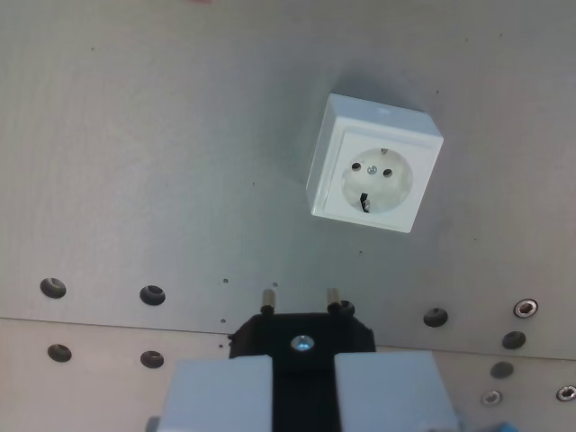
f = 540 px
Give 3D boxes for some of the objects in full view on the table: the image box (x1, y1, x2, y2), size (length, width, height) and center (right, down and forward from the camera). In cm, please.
1. white power socket: [306, 94, 444, 232]; [6.2, 6.1, 5.2]; [4.7, -3.4, 32.3] cm

